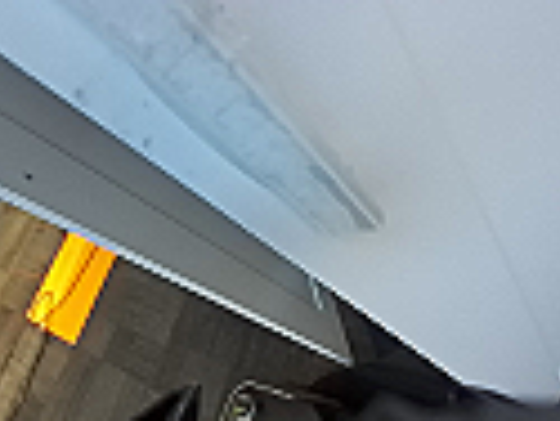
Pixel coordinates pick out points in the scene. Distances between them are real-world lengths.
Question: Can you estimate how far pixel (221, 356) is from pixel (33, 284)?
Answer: Just about 1.65 metres.

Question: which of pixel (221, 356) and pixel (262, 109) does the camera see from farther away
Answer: Farther: pixel (221, 356)

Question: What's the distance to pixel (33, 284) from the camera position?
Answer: Roughly 2.30 metres.

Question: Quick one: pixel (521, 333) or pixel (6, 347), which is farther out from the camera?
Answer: Pixel (6, 347) is the farther one.

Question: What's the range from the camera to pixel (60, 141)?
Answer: Approximately 0.48 metres.

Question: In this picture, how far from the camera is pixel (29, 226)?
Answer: Somewhere near 2.78 metres.

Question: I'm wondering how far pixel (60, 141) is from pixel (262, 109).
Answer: ~0.46 metres

